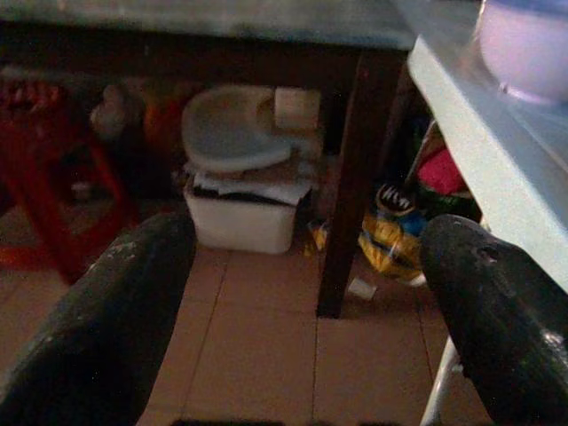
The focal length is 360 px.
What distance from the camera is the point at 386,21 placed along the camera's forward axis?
0.489 m

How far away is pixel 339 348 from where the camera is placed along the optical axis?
860 millimetres

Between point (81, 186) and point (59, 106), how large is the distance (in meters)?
0.373

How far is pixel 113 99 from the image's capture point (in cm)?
108.3

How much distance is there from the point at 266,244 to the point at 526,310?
3.176 ft

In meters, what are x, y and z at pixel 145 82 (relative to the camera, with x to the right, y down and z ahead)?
(-0.414, -0.370, 1.048)

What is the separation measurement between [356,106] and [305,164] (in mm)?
451

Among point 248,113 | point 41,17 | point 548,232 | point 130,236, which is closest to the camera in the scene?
point 130,236

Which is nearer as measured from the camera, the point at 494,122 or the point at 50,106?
the point at 494,122

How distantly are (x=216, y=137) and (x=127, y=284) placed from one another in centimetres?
97.4

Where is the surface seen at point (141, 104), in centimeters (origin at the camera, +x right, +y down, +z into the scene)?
(-45.0, -32.6, 111.0)

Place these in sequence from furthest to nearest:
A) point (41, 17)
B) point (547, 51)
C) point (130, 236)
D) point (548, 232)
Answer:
point (41, 17)
point (547, 51)
point (548, 232)
point (130, 236)

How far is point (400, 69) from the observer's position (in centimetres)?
48.2

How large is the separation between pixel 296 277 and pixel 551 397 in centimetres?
95.7

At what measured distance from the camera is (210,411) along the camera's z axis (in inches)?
29.83

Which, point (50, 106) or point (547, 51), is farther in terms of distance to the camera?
point (50, 106)

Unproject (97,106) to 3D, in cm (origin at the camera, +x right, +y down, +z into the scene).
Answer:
(-57.5, -31.2, 108.8)

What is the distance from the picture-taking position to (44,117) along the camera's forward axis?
0.806 m

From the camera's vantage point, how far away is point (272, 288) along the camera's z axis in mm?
973

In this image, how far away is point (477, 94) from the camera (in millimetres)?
300

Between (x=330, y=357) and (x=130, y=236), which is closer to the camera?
(x=130, y=236)

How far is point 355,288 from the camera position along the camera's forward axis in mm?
977

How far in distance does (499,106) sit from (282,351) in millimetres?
725
